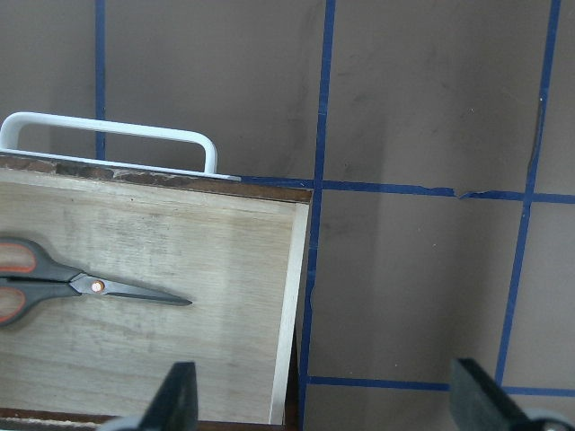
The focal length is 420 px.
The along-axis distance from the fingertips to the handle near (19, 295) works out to 19.2 centimeters.
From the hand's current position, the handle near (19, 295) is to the left.
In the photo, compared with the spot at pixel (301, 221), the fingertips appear lower.
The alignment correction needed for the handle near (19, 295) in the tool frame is 24.6 centimeters to the left and 3.0 centimeters down.
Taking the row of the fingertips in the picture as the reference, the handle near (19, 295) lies above it.
